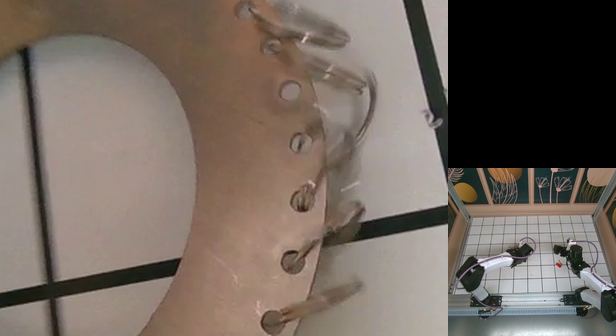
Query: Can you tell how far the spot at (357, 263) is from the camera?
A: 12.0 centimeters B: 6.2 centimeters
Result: A: 12.0 centimeters
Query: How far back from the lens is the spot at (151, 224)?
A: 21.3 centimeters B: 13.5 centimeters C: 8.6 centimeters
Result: B: 13.5 centimeters
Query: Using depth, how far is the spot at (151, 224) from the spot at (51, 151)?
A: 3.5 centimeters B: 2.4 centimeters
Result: A: 3.5 centimeters
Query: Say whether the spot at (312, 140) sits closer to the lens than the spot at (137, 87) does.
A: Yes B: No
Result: A: Yes
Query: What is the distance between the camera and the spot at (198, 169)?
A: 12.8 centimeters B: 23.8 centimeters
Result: A: 12.8 centimeters
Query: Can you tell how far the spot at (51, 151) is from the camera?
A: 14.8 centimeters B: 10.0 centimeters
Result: A: 14.8 centimeters
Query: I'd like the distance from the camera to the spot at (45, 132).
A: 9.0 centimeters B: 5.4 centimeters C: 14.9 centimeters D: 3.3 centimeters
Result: C: 14.9 centimeters
